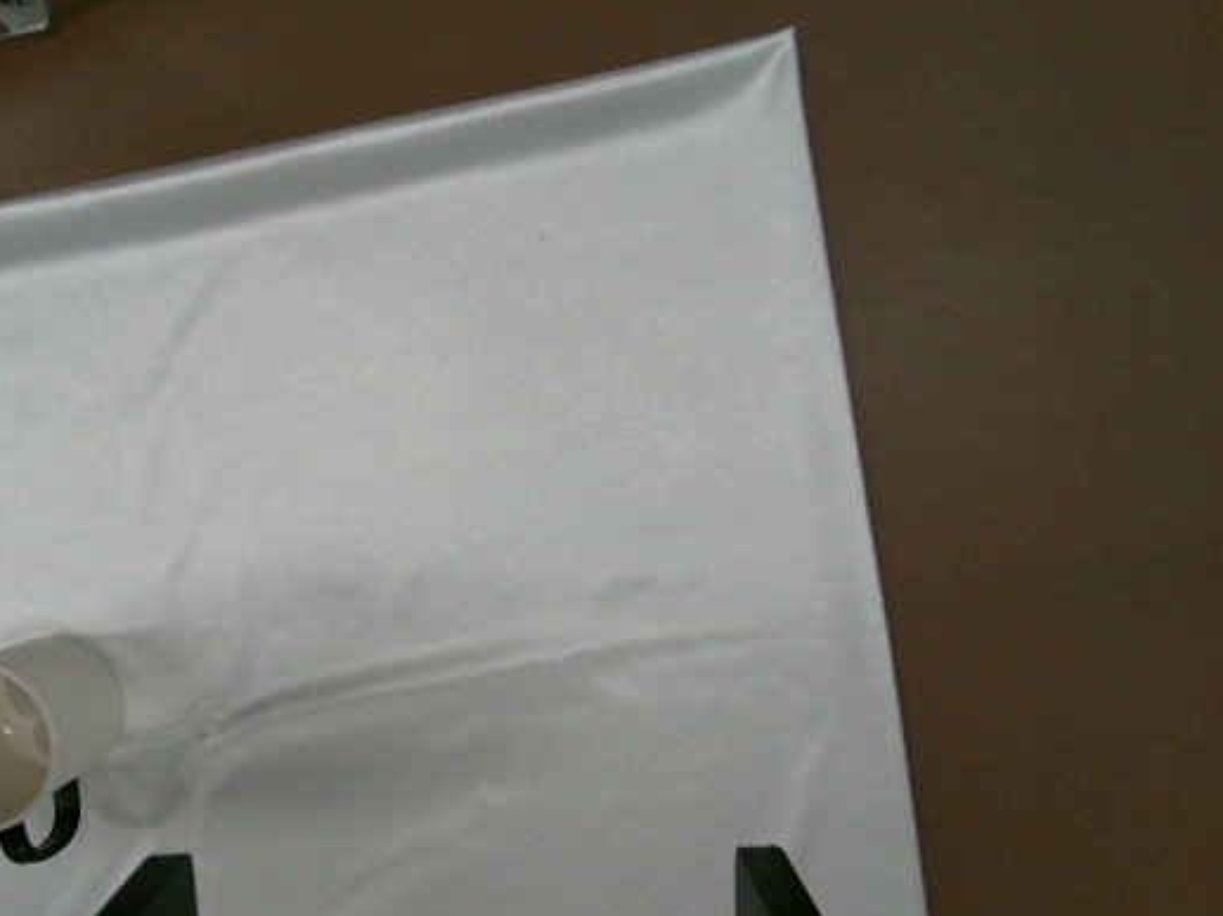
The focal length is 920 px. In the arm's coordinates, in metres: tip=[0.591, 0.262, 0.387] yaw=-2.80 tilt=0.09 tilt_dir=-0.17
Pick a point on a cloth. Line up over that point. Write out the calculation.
Cloth: pixel (422, 443)
Where the gripper would land: (557, 580)
Offset right in the image ≈ -0.081 m
Offset up in the image ≈ 0.084 m
Image right, in the arm's axes = (cos(yaw), sin(yaw)) = (cos(-2.80), sin(-2.80)) = (-0.942, -0.335)
Image up, in the arm's axes = (-sin(yaw), cos(yaw)) = (0.335, -0.942)
Move = offset right · image right + offset up · image up = -0.081 · (-0.942, -0.335) + 0.084 · (0.335, -0.942) = (0.104, -0.052) m
Goal = tip + move = (0.591, 0.262) + (0.104, -0.052) = (0.695, 0.210) m
Length of the move = √(0.104² + (-0.052)²) = 0.116 m
Lined up before the move (within 0.02 m)? 0.116 ≥ 0.02, so no
